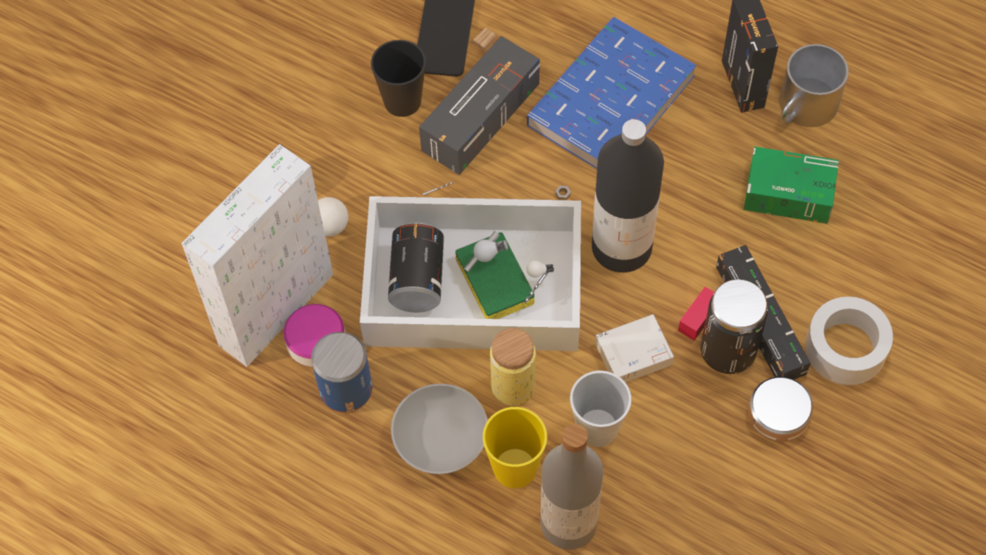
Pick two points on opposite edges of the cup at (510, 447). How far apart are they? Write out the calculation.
True span ≈ 10.5 cm
Edges: (499, 482), (524, 408)
Apparent span = √((524 - 499)² + (482 - 408)²) = 78 px
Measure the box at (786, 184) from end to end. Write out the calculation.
True span ≈ 12.5 cm
Edges: (748, 178), (835, 192)
Apparent span = √((835 - 748)² + (192 - 178)²) = 88 px
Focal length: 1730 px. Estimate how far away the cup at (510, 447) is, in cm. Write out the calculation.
Depth = focal length × true span / apparent span = 1730 × 10.5 / 78 = 232.9 cm
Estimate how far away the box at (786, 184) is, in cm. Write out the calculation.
Depth = focal length × true span / apparent span = 1730 × 12.5 / 88 = 245.7 cm
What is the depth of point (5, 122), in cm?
261.0
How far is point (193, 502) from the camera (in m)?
2.32
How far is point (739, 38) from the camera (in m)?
2.51
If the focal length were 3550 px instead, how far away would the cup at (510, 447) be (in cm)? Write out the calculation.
Depth = focal length × true span / apparent span = 3550 × 10.5 / 78 = 477.9 cm
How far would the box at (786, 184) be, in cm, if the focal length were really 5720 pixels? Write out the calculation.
Depth = focal length × true span / apparent span = 5720 × 12.5 / 88 = 812.5 cm
